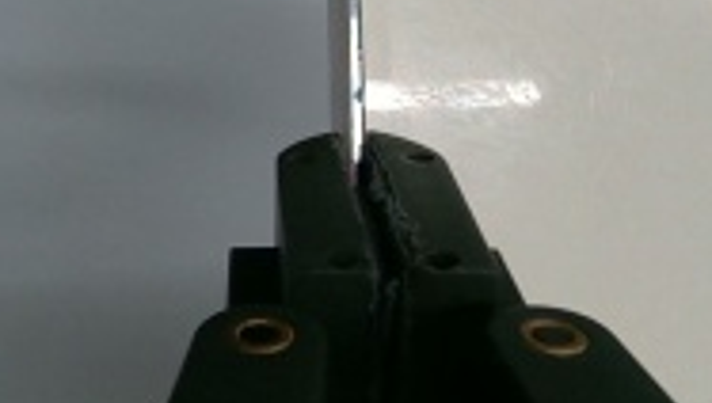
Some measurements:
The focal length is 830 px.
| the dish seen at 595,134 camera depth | 18.9 cm |
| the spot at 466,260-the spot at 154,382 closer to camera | The spot at 466,260 |
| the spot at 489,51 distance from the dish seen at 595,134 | 3.1 cm |
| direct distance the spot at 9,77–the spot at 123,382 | 9.6 cm |
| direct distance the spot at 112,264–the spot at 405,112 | 10.8 cm |
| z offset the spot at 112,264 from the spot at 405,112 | 6.5 cm |
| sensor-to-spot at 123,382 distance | 21.8 cm |
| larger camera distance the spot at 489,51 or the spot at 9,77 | The spot at 9,77 |
